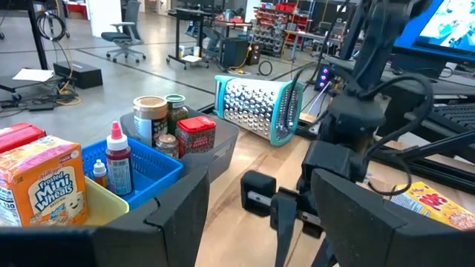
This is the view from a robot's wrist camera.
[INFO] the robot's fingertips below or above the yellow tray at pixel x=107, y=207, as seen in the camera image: above
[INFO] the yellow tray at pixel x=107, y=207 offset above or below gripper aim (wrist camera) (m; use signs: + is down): 0.14
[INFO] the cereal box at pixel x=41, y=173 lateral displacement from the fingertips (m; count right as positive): -0.22
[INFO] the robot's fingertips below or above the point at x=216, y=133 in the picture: below
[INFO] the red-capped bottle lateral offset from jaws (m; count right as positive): -0.19
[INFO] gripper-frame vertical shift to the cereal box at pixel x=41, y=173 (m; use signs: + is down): 0.07
